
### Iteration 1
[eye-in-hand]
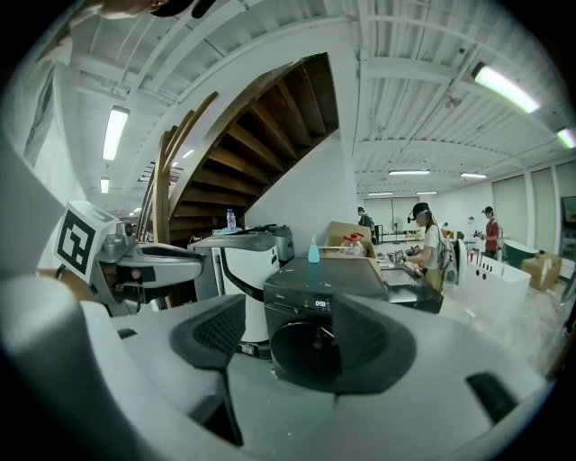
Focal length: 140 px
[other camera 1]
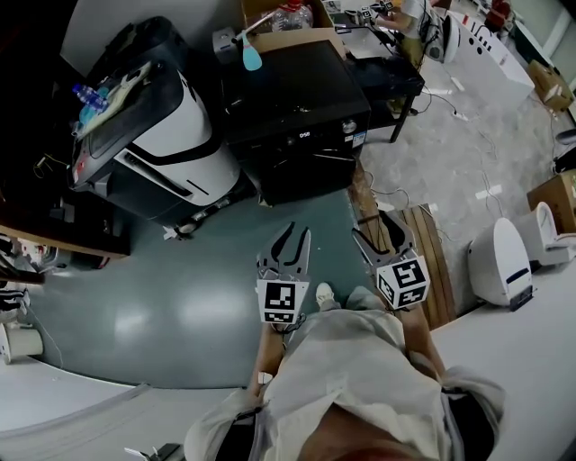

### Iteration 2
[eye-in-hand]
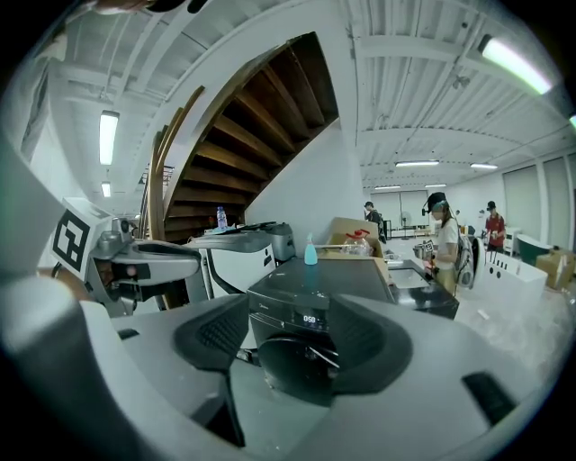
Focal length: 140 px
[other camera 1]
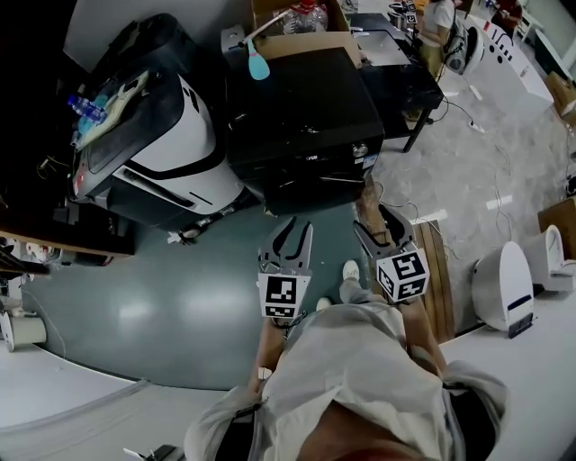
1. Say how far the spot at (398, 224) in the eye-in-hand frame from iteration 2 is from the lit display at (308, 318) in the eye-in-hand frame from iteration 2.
About 6.9 m.
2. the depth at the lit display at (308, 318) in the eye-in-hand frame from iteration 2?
Approximately 0.4 m.
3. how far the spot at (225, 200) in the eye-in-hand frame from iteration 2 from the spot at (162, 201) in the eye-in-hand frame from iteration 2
0.8 m or so.
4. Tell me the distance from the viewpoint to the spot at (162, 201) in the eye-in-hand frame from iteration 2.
Somewhere near 1.2 m.
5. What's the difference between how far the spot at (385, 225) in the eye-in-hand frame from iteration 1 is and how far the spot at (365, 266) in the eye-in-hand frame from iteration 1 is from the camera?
Around 4.4 m deeper.
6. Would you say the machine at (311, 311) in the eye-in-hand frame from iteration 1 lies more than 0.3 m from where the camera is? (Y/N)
Y
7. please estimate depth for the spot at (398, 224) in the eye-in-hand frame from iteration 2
Approximately 5.2 m.
